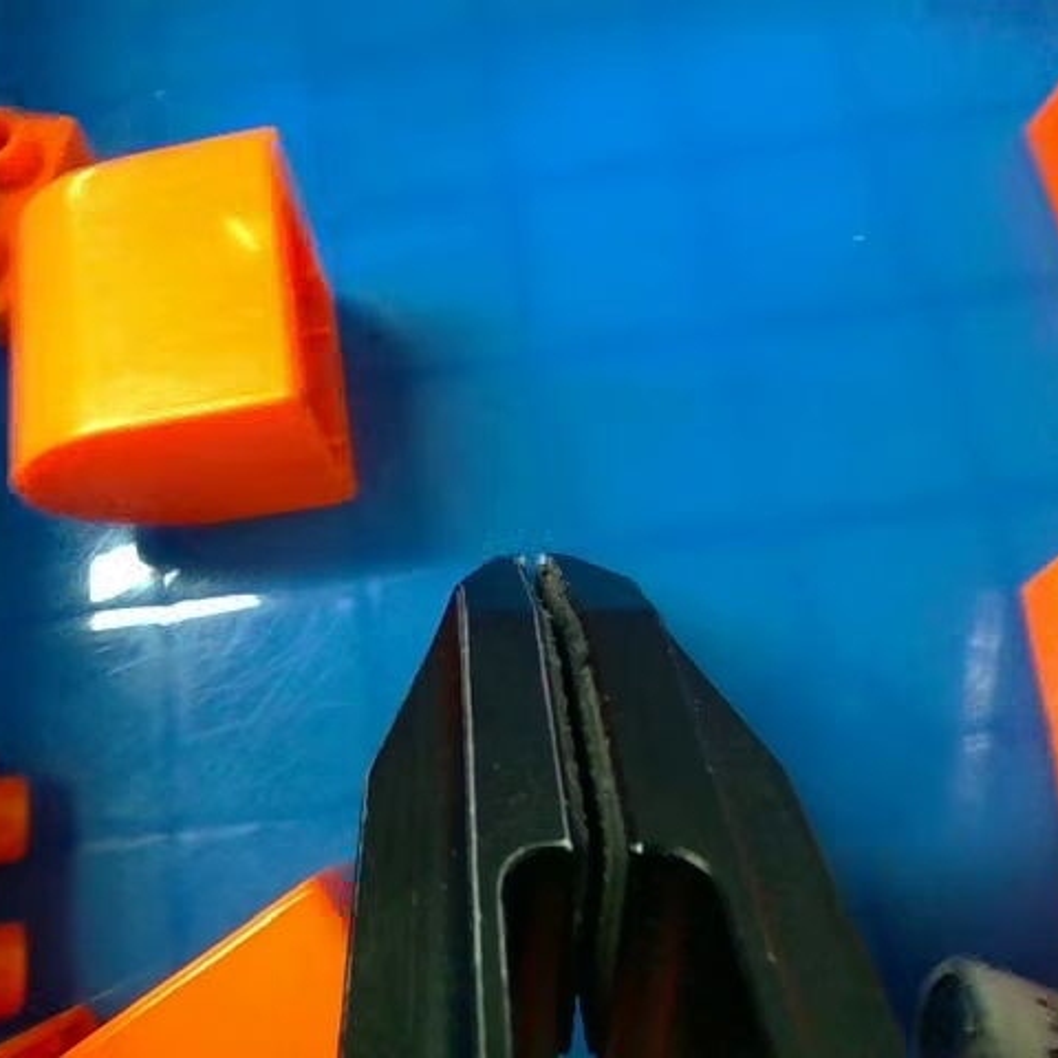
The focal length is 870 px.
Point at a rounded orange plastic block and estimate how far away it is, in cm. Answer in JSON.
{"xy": [175, 351], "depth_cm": 9.2}
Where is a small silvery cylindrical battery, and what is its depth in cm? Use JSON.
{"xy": [981, 1012], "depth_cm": 8.3}
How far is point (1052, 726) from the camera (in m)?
0.100
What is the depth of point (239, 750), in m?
0.105
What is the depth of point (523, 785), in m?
0.063
